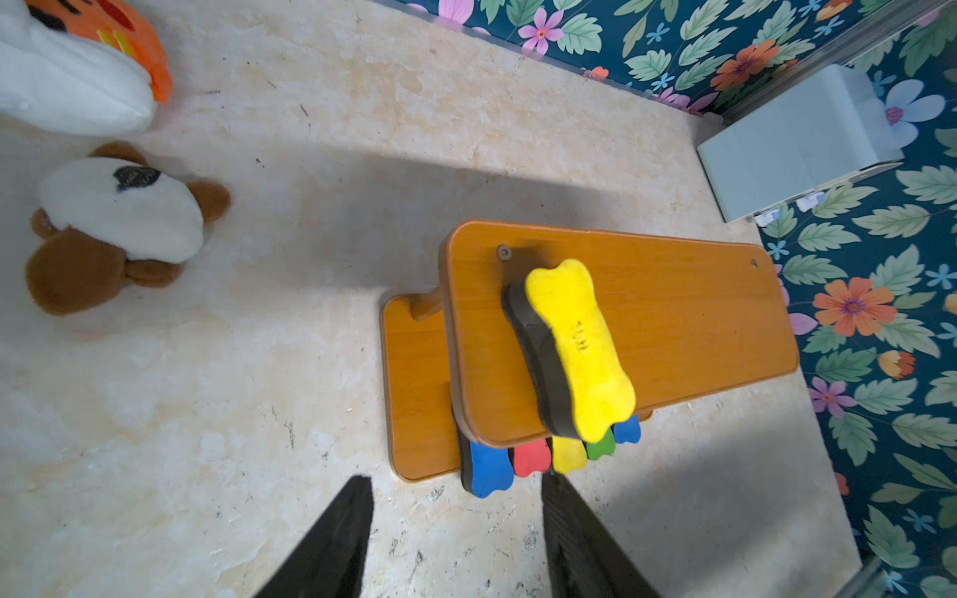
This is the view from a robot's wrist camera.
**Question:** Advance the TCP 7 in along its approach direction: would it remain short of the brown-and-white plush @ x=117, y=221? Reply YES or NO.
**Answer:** NO

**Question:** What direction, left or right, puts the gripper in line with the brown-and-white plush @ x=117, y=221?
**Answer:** left

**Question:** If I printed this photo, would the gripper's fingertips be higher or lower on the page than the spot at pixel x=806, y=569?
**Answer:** higher

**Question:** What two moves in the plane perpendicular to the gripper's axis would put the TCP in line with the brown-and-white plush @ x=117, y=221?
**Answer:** left: 7.7 in; up: 1.6 in

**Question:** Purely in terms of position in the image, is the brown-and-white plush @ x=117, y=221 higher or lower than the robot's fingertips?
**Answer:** higher

